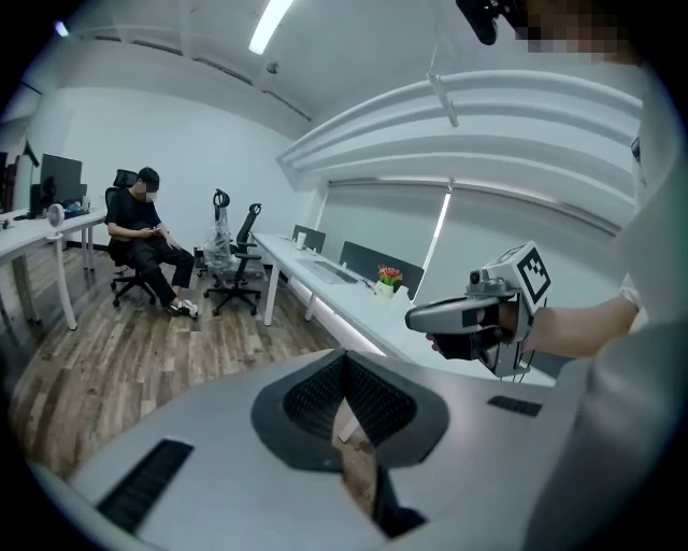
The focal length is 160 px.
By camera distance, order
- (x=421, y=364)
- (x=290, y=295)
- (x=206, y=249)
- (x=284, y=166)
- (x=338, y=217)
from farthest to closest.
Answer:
(x=284, y=166) → (x=290, y=295) → (x=338, y=217) → (x=206, y=249) → (x=421, y=364)

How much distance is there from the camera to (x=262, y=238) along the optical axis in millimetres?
1869

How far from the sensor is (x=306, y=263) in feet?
3.993

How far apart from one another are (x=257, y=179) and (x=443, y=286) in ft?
10.076

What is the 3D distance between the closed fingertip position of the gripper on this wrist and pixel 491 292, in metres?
0.183

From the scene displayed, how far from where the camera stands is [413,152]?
1205mm

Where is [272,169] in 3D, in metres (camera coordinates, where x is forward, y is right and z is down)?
(2.459, -1.277, -1.810)

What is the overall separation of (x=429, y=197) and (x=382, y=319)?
1209mm

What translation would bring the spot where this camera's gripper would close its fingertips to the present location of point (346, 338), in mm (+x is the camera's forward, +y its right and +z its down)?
(1510, 12, 644)

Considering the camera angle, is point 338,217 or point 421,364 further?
point 338,217

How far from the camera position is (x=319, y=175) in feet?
7.489

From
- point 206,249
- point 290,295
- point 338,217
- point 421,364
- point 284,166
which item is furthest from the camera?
point 284,166

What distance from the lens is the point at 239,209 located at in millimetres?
2333

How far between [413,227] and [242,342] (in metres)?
1.801

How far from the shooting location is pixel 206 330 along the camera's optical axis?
3.614ft

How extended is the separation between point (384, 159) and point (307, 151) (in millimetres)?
1181

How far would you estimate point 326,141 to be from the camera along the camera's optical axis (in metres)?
1.584

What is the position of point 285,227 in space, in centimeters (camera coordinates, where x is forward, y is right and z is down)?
(296.6, -114.2, -85.0)

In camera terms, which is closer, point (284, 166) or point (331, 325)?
point (331, 325)

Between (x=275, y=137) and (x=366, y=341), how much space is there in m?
3.516

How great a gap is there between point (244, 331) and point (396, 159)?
2138 mm

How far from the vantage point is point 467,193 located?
1.045 metres

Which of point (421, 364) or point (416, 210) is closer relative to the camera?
point (421, 364)

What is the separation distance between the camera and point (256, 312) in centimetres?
159.7

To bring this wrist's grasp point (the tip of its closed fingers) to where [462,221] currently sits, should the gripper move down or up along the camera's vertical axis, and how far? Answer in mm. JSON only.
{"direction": "up", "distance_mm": 448}

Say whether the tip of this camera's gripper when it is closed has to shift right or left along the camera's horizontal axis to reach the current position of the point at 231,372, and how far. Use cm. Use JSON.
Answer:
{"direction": "left", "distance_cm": 77.8}

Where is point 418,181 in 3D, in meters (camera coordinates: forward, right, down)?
(1.337, 0.696, -0.851)
